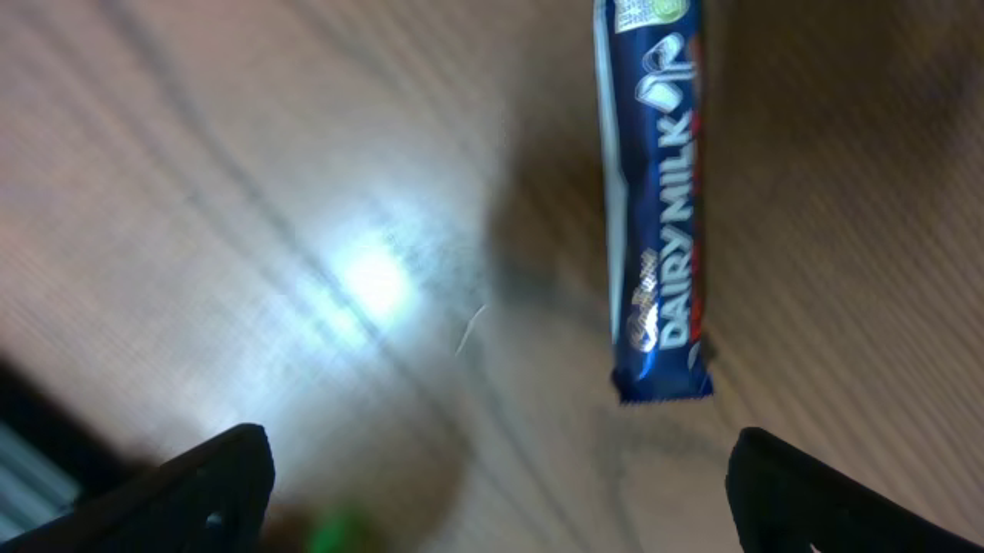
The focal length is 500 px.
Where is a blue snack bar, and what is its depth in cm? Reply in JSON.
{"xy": [648, 29], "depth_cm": 14.1}
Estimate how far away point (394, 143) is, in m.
0.178
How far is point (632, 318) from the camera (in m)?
0.166
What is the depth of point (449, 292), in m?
0.190
